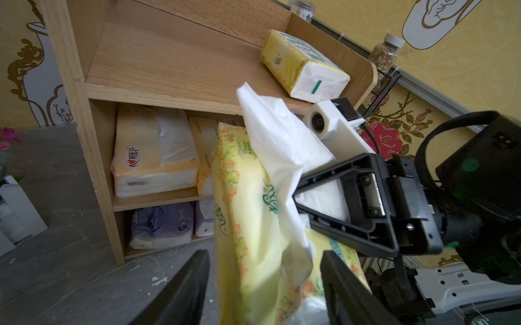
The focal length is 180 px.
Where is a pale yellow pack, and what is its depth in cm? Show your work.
Pixel: (203, 126)
Edge pixels: (202, 118), (211, 194)
Size in pixels = √((211 − 202)² + (194 − 118)²) = 77 px
Real size ≈ 12.6 cm
Distance = focal length × real size / size in pixels = 180 × 12.6 / 77 = 29.5 cm
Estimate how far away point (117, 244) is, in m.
0.27
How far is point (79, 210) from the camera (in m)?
0.35
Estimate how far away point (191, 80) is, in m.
0.19
